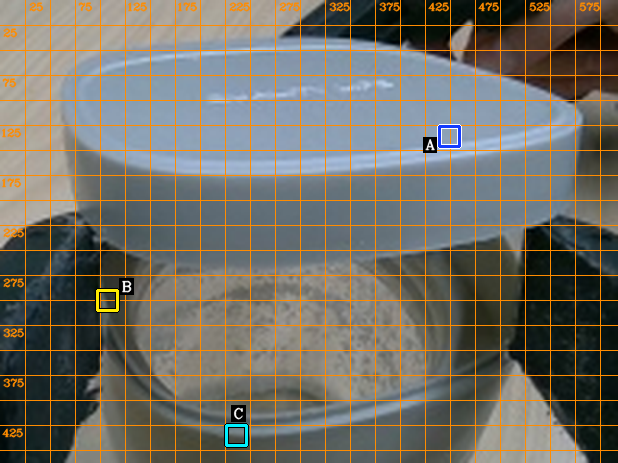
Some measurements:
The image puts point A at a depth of 83 mm.
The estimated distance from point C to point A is 44 mm.
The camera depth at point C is 84 mm.
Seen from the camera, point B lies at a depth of 94 mm.
